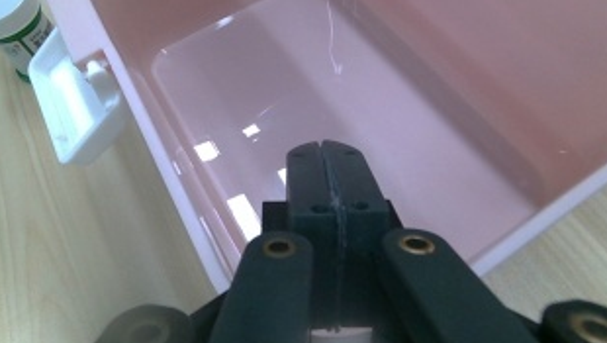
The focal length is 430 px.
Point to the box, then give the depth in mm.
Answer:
(418,65), 249 mm

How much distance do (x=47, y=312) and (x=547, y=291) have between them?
0.769 ft

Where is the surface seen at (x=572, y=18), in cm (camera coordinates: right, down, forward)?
(11.2, -6.4, 18.0)

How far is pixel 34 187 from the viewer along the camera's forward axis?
9.15 inches

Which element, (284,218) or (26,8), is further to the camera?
(26,8)

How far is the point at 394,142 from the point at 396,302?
0.17 metres

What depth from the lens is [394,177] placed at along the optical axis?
0.727 ft

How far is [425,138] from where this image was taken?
230 mm

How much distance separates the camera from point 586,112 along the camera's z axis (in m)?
0.19

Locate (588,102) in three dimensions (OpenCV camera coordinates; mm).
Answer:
(125, -30, 192)

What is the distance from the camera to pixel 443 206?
21.3 cm

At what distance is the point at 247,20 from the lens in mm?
276

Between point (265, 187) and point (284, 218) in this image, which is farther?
point (265, 187)

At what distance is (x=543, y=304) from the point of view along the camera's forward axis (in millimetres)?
196

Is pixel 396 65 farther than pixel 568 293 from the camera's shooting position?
Yes

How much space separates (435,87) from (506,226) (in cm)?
8.4

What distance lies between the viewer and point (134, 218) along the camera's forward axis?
0.727ft

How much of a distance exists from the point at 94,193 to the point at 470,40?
0.22 metres
